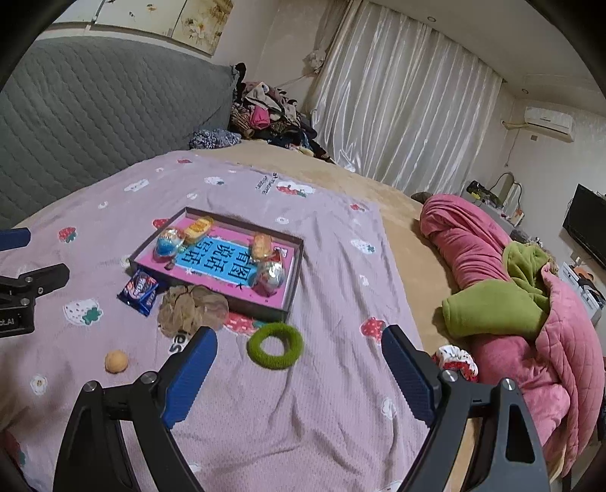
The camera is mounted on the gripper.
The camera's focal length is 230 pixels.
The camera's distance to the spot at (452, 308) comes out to 45 cm.
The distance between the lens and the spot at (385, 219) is 93 cm.
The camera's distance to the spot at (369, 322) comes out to 41 cm.
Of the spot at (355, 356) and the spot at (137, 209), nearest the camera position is the spot at (355, 356).
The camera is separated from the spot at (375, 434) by 23 cm.
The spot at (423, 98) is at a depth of 190 cm.
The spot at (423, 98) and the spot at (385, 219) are 225 cm apart.
